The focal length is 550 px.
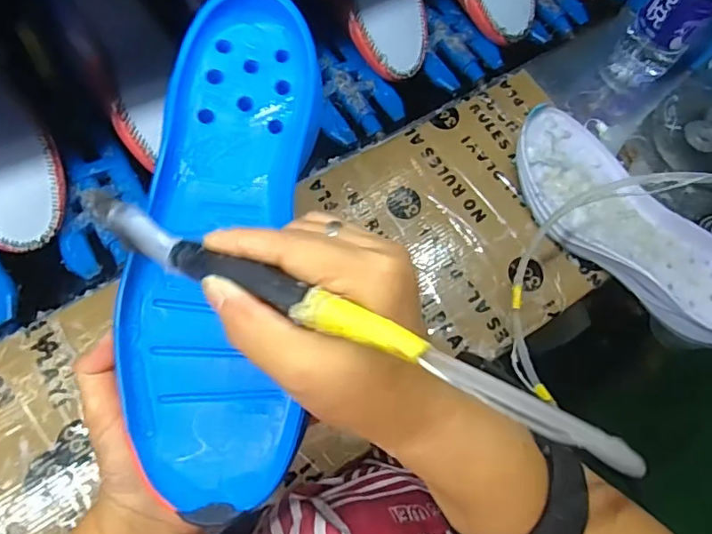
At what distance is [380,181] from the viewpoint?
54.1 cm

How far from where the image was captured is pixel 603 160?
53.3 cm

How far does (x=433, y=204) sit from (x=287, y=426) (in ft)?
0.99

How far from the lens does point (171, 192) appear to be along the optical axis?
12.02 inches

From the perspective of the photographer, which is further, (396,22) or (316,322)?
(396,22)

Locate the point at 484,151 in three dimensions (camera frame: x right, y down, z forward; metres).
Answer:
(0.134, -0.120, 0.555)

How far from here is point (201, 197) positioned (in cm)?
31.1

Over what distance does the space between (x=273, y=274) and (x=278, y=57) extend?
0.542 ft

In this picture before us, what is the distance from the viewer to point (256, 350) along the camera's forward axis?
0.21 meters

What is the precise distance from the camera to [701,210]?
549 mm

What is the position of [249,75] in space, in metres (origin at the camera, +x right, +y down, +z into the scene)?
(-0.062, -0.113, 0.322)

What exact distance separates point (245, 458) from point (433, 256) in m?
0.29

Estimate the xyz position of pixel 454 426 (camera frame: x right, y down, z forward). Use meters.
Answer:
(0.041, 0.066, 0.234)

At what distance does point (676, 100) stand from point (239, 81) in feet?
1.47

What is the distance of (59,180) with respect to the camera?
1.777ft

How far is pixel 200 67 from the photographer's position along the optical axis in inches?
12.35

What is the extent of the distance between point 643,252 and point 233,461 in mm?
416

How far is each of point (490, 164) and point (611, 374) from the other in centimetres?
99.3

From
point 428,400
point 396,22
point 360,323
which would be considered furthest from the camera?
point 396,22

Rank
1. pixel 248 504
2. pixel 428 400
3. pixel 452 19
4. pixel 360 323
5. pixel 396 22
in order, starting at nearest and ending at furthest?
pixel 360 323 < pixel 428 400 < pixel 248 504 < pixel 396 22 < pixel 452 19

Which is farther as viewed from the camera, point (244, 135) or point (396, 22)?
point (396, 22)

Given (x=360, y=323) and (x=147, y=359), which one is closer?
(x=360, y=323)

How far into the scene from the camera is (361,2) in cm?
58.6
